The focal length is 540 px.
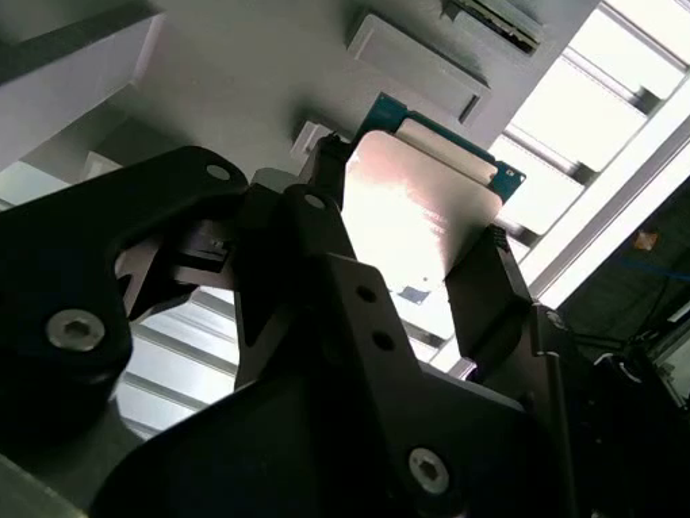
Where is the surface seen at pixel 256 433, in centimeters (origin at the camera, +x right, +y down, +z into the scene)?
(-1.1, 2.2, 6.7)

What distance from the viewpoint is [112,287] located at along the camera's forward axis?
0.07m

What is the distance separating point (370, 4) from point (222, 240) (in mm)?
133

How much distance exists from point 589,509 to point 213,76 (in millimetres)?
200

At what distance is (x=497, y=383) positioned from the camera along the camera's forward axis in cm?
11.2

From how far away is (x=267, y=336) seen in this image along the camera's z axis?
0.10 metres

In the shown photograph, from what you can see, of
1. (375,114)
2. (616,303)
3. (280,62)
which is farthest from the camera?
(616,303)

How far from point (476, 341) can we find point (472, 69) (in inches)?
4.89

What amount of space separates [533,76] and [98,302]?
0.19m

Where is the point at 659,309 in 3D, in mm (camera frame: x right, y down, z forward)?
(732, 117, 1216)

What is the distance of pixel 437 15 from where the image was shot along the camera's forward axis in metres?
0.20

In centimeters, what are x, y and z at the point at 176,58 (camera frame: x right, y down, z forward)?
(-6.7, -8.0, 21.2)

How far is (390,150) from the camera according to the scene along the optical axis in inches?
5.40

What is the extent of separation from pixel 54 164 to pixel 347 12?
0.15 meters

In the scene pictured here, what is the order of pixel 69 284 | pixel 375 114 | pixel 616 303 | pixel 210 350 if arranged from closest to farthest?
pixel 69 284 < pixel 375 114 < pixel 210 350 < pixel 616 303

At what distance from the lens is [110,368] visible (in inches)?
2.56

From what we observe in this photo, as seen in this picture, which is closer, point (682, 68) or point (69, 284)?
point (69, 284)

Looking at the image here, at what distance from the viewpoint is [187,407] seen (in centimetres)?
33.2

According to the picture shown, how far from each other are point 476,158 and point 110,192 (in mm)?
94

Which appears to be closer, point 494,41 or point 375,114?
point 375,114

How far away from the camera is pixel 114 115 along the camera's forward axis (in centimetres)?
22.6

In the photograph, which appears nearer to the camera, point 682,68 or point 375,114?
point 375,114

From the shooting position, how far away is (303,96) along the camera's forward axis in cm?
21.9
